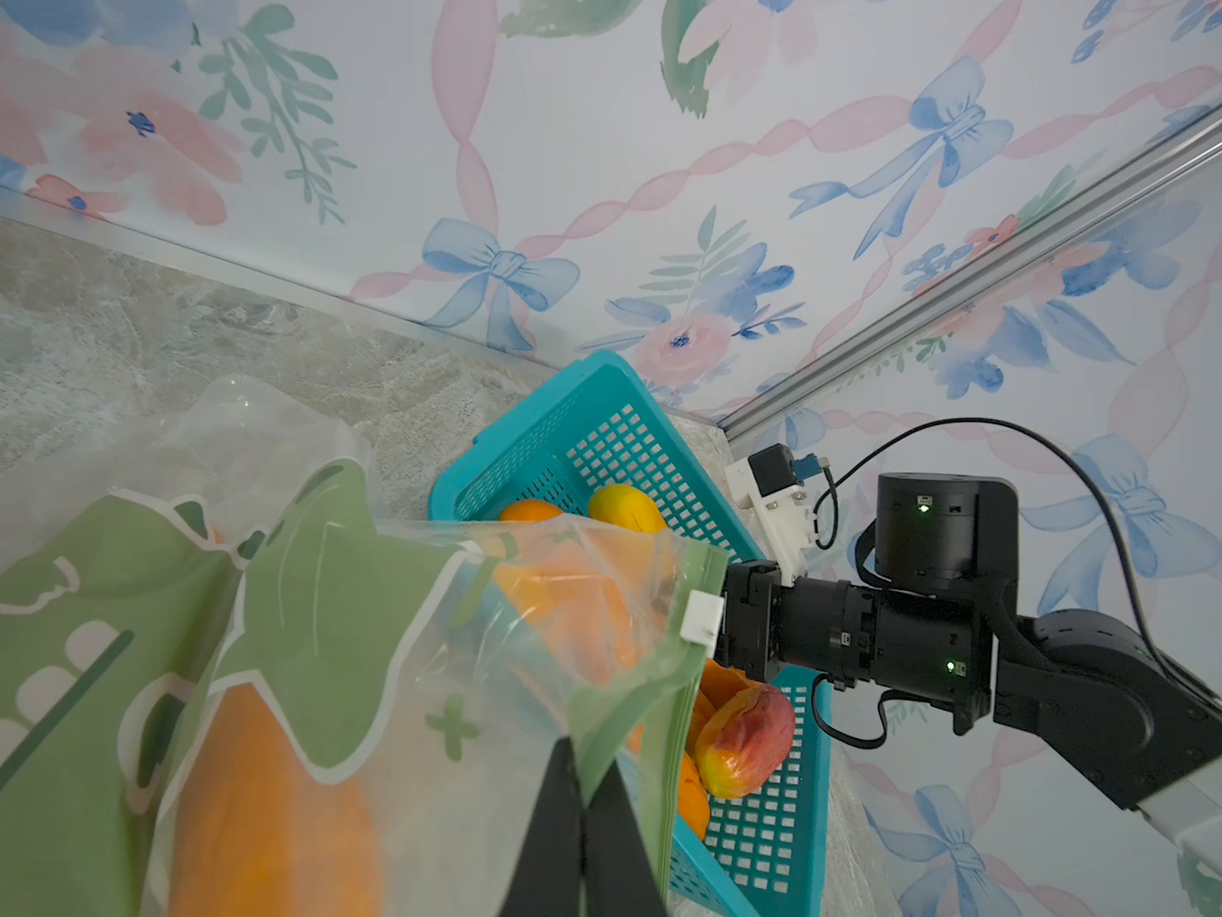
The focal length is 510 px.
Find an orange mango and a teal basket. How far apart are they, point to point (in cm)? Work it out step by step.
Orange mango: at (745, 740), depth ≈ 36.9 cm
Teal basket: at (587, 434), depth ≈ 49.0 cm
Difference across the image ≈ 24.1 cm
Depth difference = 49.0 - 36.9 = 12.1 cm
Total distance = √(difference across the image² + depth difference²) = √(24.1² + 12.1²) = 27.0 cm
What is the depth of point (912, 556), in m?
0.292
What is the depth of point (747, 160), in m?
0.420
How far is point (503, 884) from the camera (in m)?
0.164
